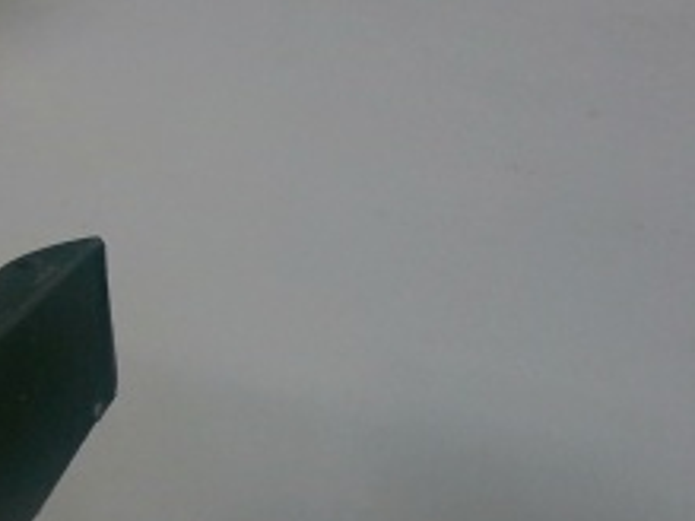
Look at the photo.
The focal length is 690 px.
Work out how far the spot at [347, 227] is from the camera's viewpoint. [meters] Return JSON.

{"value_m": 0.253}

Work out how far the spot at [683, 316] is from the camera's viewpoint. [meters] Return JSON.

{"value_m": 0.223}

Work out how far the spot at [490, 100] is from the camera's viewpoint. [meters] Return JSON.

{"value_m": 0.301}

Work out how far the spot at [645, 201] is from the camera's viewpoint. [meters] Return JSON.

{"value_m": 0.257}

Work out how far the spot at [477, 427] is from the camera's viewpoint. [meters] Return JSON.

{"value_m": 0.200}

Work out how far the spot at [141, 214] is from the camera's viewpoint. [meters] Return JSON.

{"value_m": 0.262}

